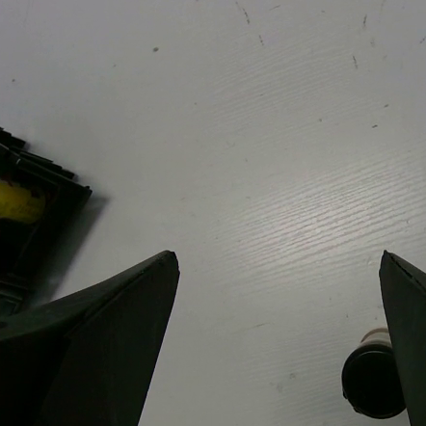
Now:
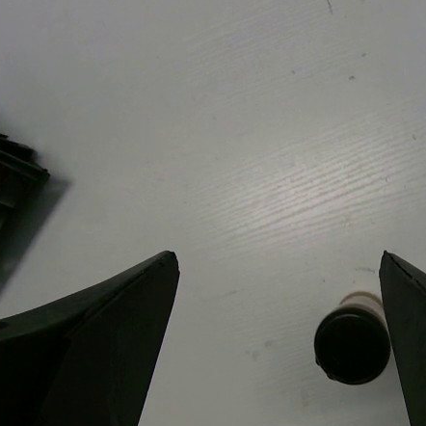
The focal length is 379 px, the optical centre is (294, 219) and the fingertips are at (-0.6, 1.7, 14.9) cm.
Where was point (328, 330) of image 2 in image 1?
[354, 365]
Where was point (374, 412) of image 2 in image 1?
out of view
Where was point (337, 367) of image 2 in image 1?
[364, 401]
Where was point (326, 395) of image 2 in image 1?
out of view
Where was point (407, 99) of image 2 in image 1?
out of view
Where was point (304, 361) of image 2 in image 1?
[327, 394]
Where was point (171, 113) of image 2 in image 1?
[205, 154]
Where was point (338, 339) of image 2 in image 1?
[364, 374]
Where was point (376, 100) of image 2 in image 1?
[398, 147]
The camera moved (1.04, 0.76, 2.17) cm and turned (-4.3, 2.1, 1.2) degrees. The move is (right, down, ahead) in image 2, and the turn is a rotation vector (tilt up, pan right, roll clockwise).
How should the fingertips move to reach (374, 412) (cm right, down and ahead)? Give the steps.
In image 1: out of view, so can't triangulate
Depth by eye ≈ 29.3 cm
Right of the camera = (x − centre x) × depth ÷ focal length = (374 − 294) × 29.3 ÷ 379 = 6.2 cm
Down from the camera = (y − centre y) × depth ÷ focal length = (412 − 219) × 29.3 ÷ 379 = 14.9 cm
Offset = (right, down, depth) − fingertips = (6.2, 14.9, 29.3) − (-0.6, 1.7, 14.9) = (6.8, 13.2, 14.4) cm
Is that point where the fingertips would close? no
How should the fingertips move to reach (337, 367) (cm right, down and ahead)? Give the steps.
In image 1: (364, 401)
Lens distortion: small
Corrected for the turn = (364, 401) rotated by (4.3, -2.1, -1.2) degrees = (351, 365)
Disparity in x = 351 − 337 = 14 px
Pixels from centre = 351 − 294 = 57 px
Depth = (focal length × move right − pixels from centre × move ahead) ÷ disparity = (379 × 1.04 − 57 × 2.17) ÷ 14 = (394.16 − 123.69) ÷ 14 = 270.47 ÷ 14 = 19.3 cm
Right of the camera = (x − centre x) × depth ÷ focal length = (337 − 294) × 19.3 ÷ 379 = 2.2 cm
Down from the camera = (y − centre y) × depth ÷ focal length = (367 − 219) × 19.3 ÷ 379 = 7.5 cm
Offset = (right, down, depth) − fingertips = (2.2, 7.5, 19.3) − (-0.6, 1.7, 14.9) = (2.8, 5.8, 4.4) cm
Is that point where the fingertips would close? no
